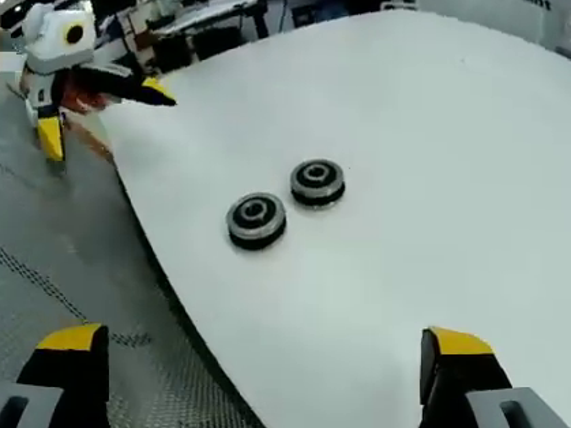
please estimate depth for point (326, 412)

Around 123 millimetres

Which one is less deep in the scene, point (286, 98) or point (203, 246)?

Point (203, 246)

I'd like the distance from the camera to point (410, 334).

Around 142 millimetres

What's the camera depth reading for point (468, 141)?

Around 239 millimetres

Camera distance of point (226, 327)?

Around 167 millimetres

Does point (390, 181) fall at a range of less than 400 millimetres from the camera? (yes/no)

Yes

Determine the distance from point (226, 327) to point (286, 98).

Around 299 millimetres

